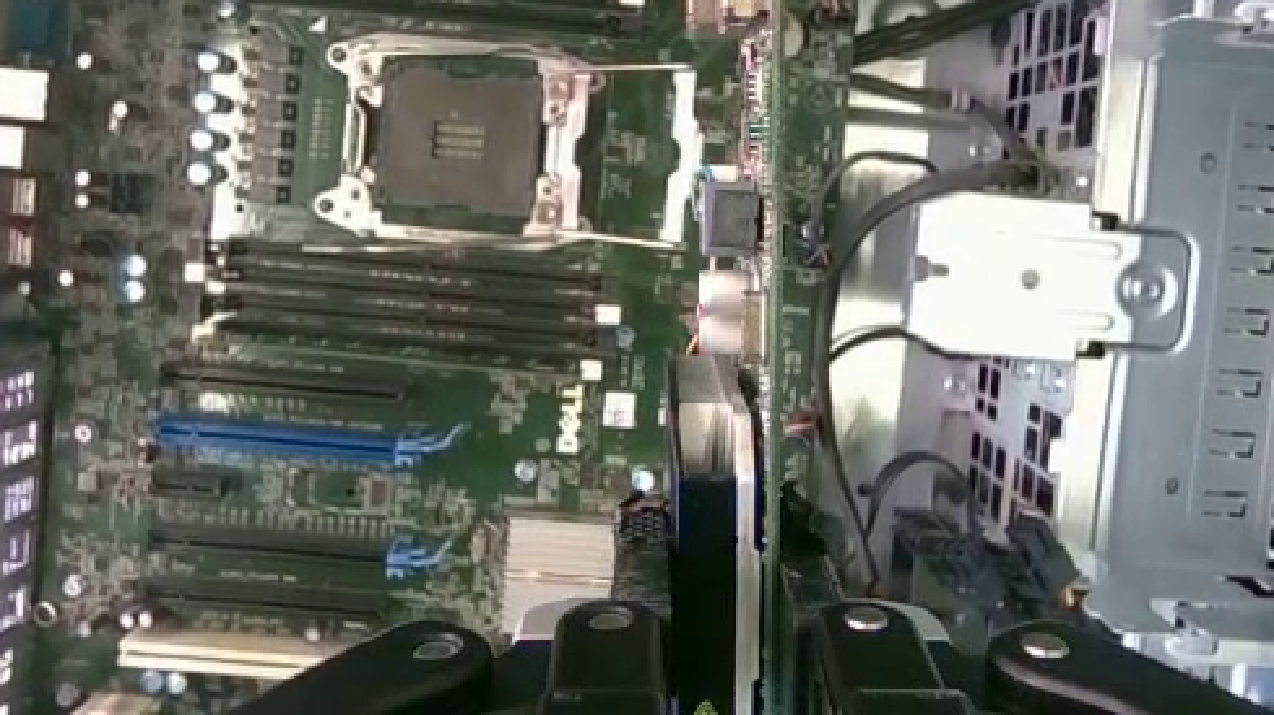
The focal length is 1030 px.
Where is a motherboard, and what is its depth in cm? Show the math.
Location: (399, 188)
Endpoints: (20, 286), (810, 309)
Span in pixels = √((810 - 20)² + (309 - 286)²) = 790 px
Actual span ≈ 29.2 cm
Distance from the camera = focal length × actual span / span in pixels = 1030 × 29.2 / 790 = 38.1 cm
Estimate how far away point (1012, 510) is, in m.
0.352
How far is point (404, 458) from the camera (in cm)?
36.9
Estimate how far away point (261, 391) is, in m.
0.376
